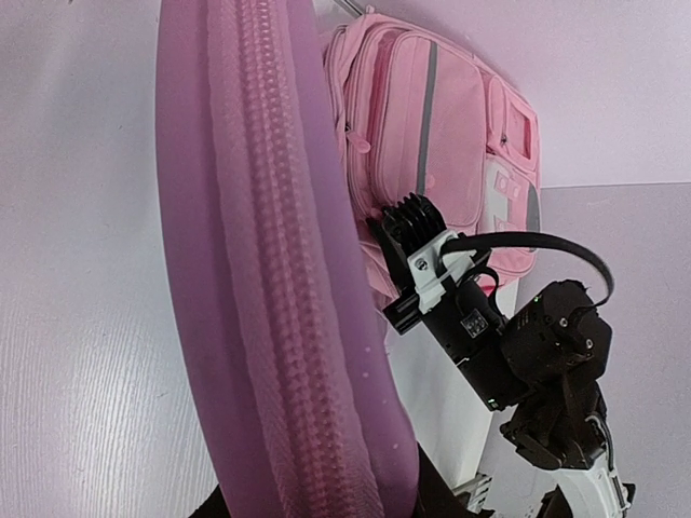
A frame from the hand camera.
Operator: What depth does the camera see point column 39, row 436 at?
A. 200 mm
B. 833 mm
C. 408 mm
D. 1700 mm
Robot: A. 200 mm
Operator: I'd like the distance from the camera to point column 477, row 398.
A. 691 mm
B. 1014 mm
Robot: A. 691 mm
Operator: Order point column 367, row 490 and point column 418, row 151 by distance to the camera: which is closest?
A. point column 418, row 151
B. point column 367, row 490
Robot: B. point column 367, row 490
Operator: So which is further, point column 122, row 284 or point column 558, row 439?
A. point column 558, row 439
B. point column 122, row 284
Robot: B. point column 122, row 284
Operator: Checking: how far is point column 144, row 49 from my camera right now?
A. 257 mm
B. 684 mm
C. 419 mm
D. 1116 mm
Robot: A. 257 mm
Operator: How far do you reckon point column 144, row 49 is from point column 477, row 398?
A. 1411 mm
B. 799 mm
Robot: B. 799 mm
Operator: Can you measure point column 122, row 284 to point column 367, row 490?
A. 268 mm
B. 428 mm
C. 168 mm
D. 105 mm
Robot: A. 268 mm
